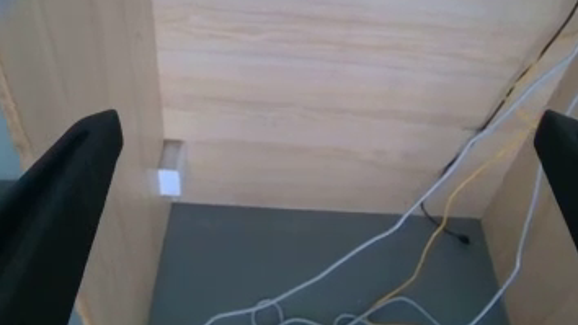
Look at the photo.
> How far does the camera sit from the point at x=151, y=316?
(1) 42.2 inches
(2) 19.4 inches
1
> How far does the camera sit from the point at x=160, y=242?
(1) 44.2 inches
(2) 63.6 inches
1
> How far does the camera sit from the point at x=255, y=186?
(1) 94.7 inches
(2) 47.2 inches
2
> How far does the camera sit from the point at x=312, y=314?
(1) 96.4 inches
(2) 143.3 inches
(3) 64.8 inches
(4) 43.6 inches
4
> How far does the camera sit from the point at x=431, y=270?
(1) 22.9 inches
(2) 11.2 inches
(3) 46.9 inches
3
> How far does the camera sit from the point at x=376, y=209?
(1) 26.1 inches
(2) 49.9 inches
2
